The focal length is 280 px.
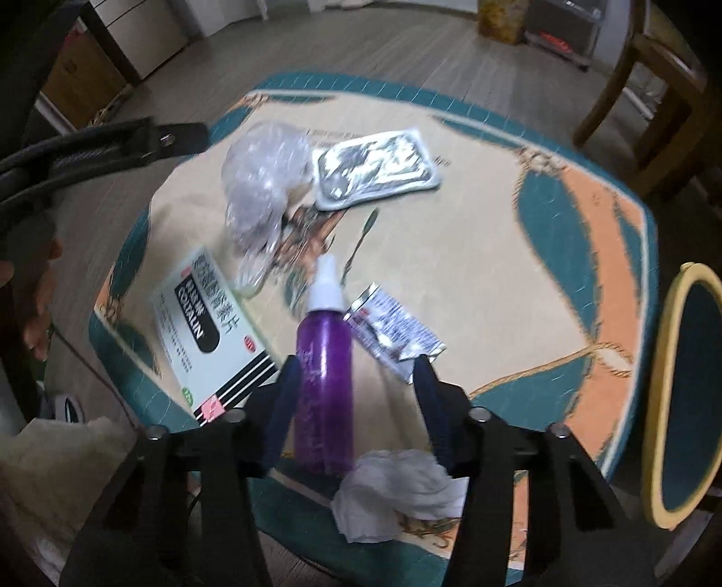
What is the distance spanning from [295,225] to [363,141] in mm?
92

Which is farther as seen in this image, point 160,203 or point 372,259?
point 160,203

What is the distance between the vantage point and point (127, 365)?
180 millimetres

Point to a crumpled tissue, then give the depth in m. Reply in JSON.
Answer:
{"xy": [402, 492], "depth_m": 0.123}

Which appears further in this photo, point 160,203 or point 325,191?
point 160,203

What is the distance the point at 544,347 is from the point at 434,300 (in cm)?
8.2

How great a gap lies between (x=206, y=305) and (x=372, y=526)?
175 millimetres

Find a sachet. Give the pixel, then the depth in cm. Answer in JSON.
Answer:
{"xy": [393, 337], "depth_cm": 15.7}

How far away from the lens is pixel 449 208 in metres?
0.187

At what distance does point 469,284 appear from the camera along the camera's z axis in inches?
6.66

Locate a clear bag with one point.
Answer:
(262, 181)

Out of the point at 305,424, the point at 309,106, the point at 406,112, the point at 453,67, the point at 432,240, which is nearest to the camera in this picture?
the point at 305,424

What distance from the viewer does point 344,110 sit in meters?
0.233

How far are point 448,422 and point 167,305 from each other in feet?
0.650

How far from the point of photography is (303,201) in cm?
20.6

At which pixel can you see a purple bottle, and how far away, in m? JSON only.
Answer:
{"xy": [325, 375], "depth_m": 0.138}

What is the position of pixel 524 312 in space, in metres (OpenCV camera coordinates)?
(0.109, 0.011, 0.158)

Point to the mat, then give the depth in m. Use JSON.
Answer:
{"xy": [519, 253], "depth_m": 0.170}

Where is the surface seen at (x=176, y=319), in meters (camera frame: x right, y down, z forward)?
(-0.129, 0.017, 0.167)

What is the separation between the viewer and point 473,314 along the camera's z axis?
0.163m

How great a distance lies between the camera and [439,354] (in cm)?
15.8

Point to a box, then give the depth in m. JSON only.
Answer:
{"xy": [212, 334], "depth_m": 0.158}

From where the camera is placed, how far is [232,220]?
17.6cm
